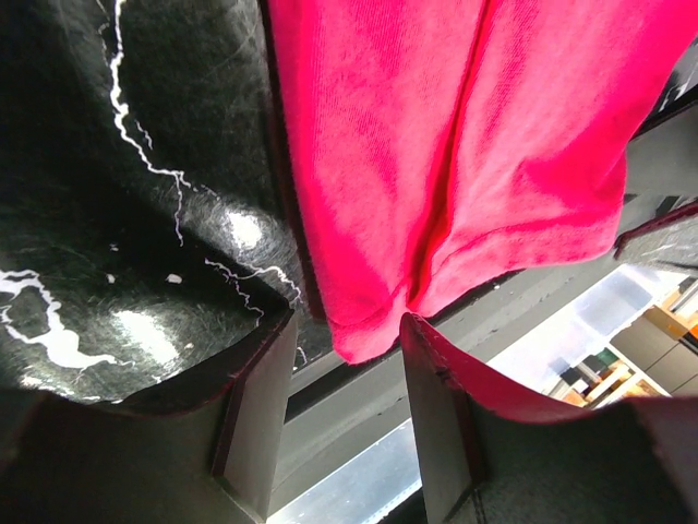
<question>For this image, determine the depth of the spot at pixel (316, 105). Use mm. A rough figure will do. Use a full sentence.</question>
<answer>The spot at pixel (316, 105) is at a depth of 93 millimetres.</answer>
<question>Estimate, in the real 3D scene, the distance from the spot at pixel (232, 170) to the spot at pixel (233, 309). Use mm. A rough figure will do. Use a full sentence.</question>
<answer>The spot at pixel (232, 170) and the spot at pixel (233, 309) are 49 millimetres apart.</answer>
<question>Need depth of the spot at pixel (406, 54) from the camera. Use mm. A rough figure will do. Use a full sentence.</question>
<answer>The camera is separated from the spot at pixel (406, 54) by 98 millimetres.</answer>
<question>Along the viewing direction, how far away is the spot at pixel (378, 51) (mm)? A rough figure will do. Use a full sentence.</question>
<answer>The range from the camera to the spot at pixel (378, 51) is 94 millimetres.</answer>
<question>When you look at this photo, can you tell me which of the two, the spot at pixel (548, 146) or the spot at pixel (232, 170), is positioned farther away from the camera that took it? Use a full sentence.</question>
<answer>Comparing how far the spot at pixel (548, 146) and the spot at pixel (232, 170) are from the camera, the farther is the spot at pixel (548, 146).</answer>
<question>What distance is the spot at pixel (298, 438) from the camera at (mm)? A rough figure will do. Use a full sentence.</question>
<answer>The range from the camera to the spot at pixel (298, 438) is 230 millimetres.</answer>
